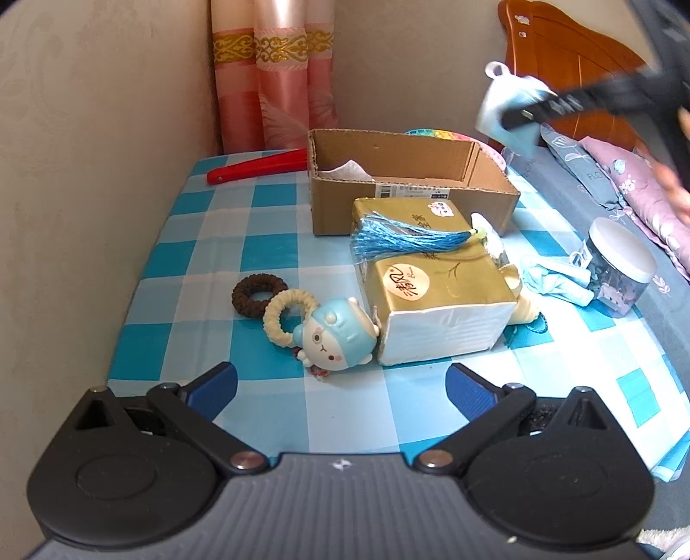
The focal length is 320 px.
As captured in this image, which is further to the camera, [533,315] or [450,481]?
[533,315]

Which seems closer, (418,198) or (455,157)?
(418,198)

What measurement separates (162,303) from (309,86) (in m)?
0.52

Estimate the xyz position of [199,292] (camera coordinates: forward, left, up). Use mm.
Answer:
(270, 127, -2)

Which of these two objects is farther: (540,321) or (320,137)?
(320,137)

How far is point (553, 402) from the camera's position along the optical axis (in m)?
0.08

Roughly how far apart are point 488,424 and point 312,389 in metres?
0.16

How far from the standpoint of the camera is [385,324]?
0.642 ft

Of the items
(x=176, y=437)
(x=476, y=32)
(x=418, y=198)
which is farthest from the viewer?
(x=476, y=32)

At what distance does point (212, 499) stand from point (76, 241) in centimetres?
22.6

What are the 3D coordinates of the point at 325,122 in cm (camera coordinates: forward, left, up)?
(63.3, 3.4, 36.3)

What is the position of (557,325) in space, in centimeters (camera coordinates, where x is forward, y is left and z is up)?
(25.6, -20.7, -3.4)

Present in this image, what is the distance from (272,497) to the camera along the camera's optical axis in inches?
1.82

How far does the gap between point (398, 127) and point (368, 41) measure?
37.1cm

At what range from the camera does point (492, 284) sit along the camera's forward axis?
0.670 ft

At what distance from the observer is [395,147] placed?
387 mm

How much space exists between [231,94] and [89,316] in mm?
517

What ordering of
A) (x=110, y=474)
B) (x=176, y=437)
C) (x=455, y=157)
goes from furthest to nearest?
(x=455, y=157)
(x=176, y=437)
(x=110, y=474)

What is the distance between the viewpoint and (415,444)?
0.18 meters

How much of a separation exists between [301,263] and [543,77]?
121.1cm

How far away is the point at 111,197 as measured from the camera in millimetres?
221

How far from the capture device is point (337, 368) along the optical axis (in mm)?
206

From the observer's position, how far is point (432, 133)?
22.27 inches
